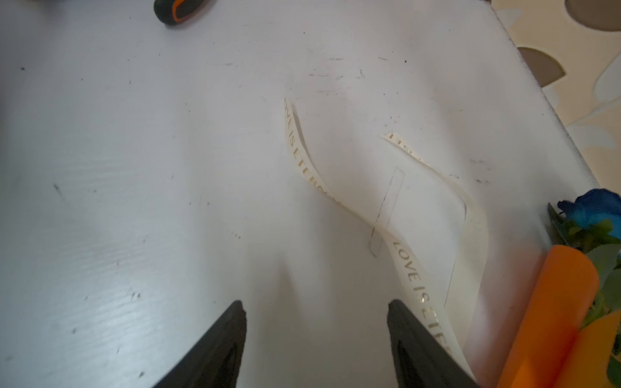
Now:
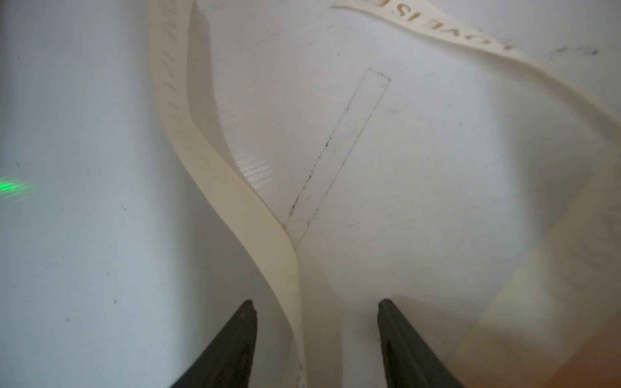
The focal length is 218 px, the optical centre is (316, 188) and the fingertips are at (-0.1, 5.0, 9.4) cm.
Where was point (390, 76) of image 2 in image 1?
[404, 172]
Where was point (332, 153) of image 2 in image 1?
[387, 204]
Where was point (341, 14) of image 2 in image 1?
[381, 141]
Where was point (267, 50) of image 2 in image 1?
[347, 147]
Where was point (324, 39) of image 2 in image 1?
[375, 150]
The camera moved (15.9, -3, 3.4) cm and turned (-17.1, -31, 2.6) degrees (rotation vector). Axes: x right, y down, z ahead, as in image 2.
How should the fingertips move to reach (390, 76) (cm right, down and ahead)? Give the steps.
In image 1: (404, 172)
Lens distortion: small
Without the rotation = (404, 172) rotated by (17.1, 31, -2.6) degrees = (627, 59)
Parallax in x = 627 - 390 = 237 px
Pixels from centre = 627 - 316 = 311 px
Depth = (focal length * move right - pixels from centre * move ahead) / parallax = (218 * 15.9 - 311 * 3.4) / 237 = (3466.2 - 1057.4) / 237 = 2408.8 / 237 = 10.2 cm
Right of the camera: about 3.4 cm
Down from the camera: about -4.9 cm
From the fingertips = (right, down, depth) - fingertips = (3.4, -4.9, 10.2) - (-0.1, 5.0, 9.4) = (3.5, -9.9, 0.8) cm
Between the fingers? no
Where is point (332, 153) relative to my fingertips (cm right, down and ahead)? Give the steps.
In image 1: (387, 204)
Lens distortion: small
Without the rotation = (387, 204) rotated by (17.1, 31, -2.6) degrees = (574, 119)
Parallax in x = 574 - 332 = 242 px
Pixels from centre = 574 - 316 = 258 px
Depth = (focal length * move right - pixels from centre * move ahead) / parallax = (218 * 15.9 - 258 * 3.4) / 242 = (3466.2 - 877.2) / 242 = 2589 / 242 = 10.7 cm
Right of the camera = (x - centre x) * depth / focal length = (332 - 316) * 10.7 / 218 = 0.8 cm
Down from the camera = (y - centre y) * depth / focal length = (153 - 188) * 10.7 / 218 = -1.7 cm
From the fingertips = (right, down, depth) - fingertips = (0.8, -1.7, 10.7) - (-0.1, 5.0, 9.4) = (0.9, -6.7, 1.3) cm
Between the fingers? no
